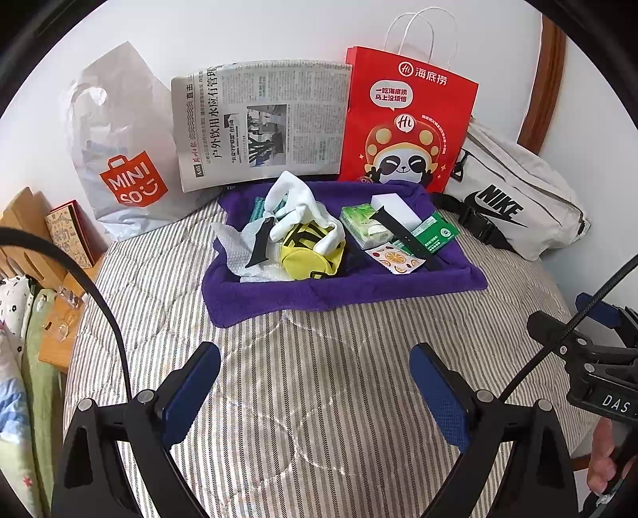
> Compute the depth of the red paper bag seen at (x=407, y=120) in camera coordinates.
32.9 centimetres
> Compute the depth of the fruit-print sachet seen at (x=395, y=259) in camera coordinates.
31.2 centimetres
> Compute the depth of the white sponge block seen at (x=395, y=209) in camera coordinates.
36.3 centimetres
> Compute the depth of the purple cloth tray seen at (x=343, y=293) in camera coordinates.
27.5 centimetres
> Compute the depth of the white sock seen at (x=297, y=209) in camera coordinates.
28.9 centimetres
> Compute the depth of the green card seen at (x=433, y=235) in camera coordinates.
34.1 centimetres
